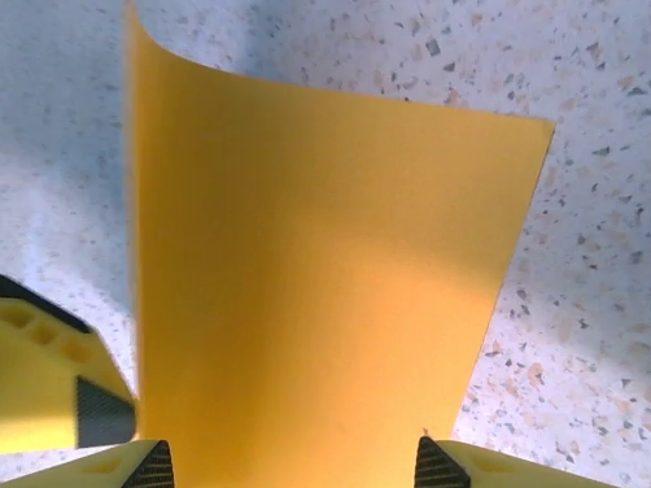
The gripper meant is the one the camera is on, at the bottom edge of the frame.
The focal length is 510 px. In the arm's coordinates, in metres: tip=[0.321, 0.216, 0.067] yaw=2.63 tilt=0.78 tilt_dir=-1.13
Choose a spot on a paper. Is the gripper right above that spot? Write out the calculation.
Paper: at (324, 235)
Spot straight below the gripper: (433, 393)
Gap right in the picture ≈ -0.037 m
Gap up in the picture ≈ 0.045 m
Picture right, in the arm's axes = (cos(yaw), sin(yaw)) = (cos(2.63), sin(2.63)) = (-0.872, 0.490)
Picture up, in the arm's axes = (-sin(yaw), cos(yaw)) = (-0.490, -0.872)
Move = gap right × picture right + gap up × picture up = -0.037 × (-0.872, 0.490) + 0.045 × (-0.490, -0.872) = (0.010, -0.057) m
Goal = tip + move = (0.321, 0.216) + (0.010, -0.057) = (0.331, 0.159) m
Distance to move = √(0.010² + (-0.057)²) = 0.058 m
Lined up (within 0.02 m)? 0.058 ≥ 0.02, so no
